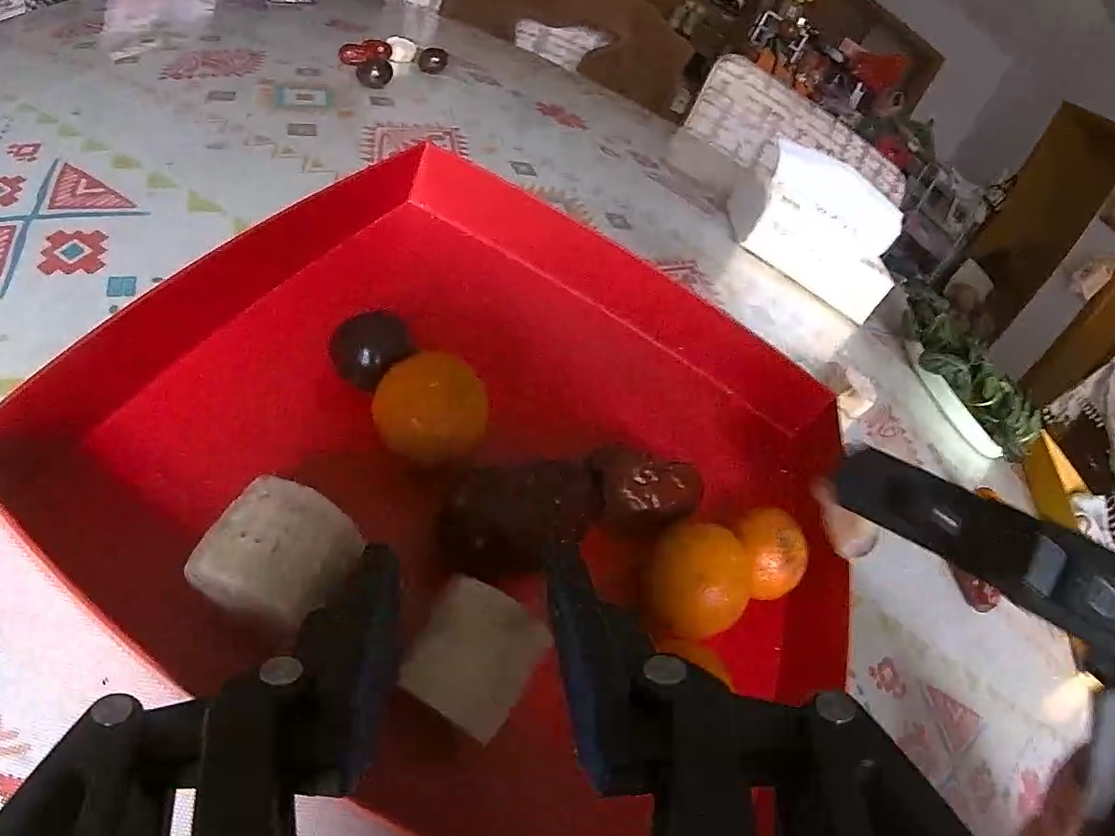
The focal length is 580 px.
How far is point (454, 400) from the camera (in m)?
0.154
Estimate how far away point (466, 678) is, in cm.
10.4
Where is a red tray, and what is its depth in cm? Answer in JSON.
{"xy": [126, 444], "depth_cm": 13.9}
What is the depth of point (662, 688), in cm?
6.9
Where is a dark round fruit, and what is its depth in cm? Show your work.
Location: (369, 343)
Endpoints: (338, 374), (398, 318)
Span in pixels = √((398 − 338)² + (374 − 318)²) = 82 px
Physical span ≈ 2.5 cm
Distance = focal length × physical span ÷ span in pixels = 580 × 2.5 ÷ 82 = 17.7 cm
